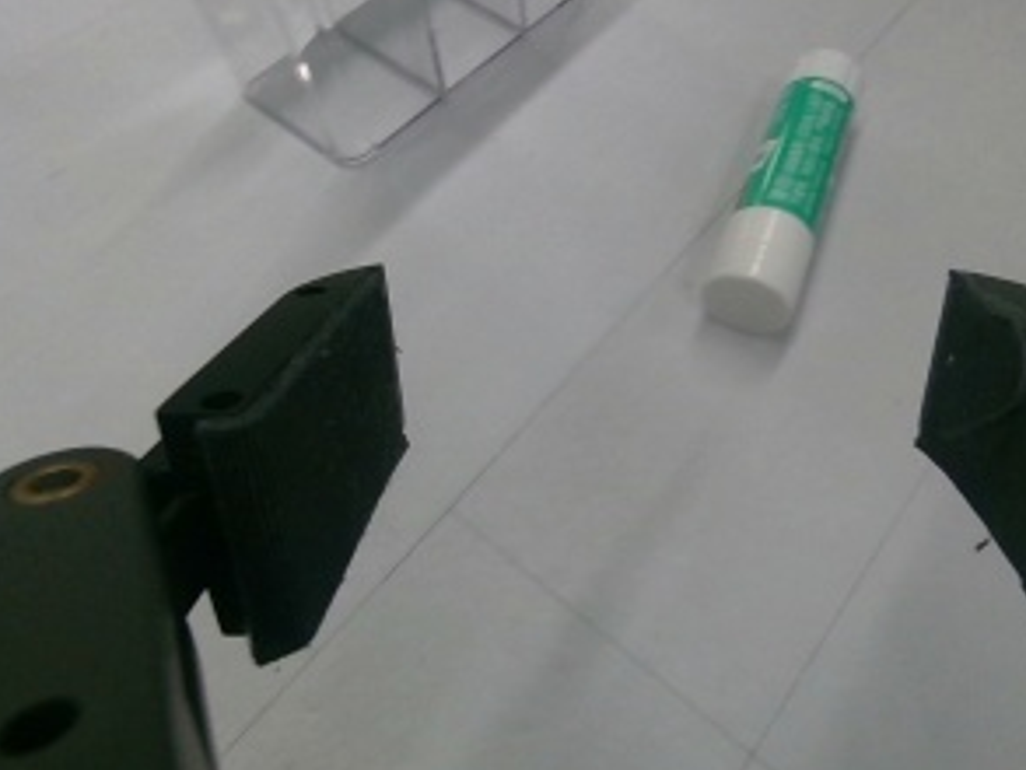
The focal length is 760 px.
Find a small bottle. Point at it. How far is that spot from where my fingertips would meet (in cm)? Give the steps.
Where the fingertips would meet: at (646, 356), depth ≈ 10.8 cm
Small bottle: at (765, 253), depth ≈ 20.2 cm
Forward = object depth - fingertip depth = 20.2 - 10.8 = 9.4 cm
Right of the fingertips ≈ 3.6 cm
Down from the fingertips ≈ -3.1 cm
Straight-line distance = √(forward² + right² + down²) = √(9.4² + 3.6² + (-3.1)²) = 10.5 cm
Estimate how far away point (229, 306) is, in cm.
22.1
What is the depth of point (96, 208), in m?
0.24
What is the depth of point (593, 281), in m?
0.23
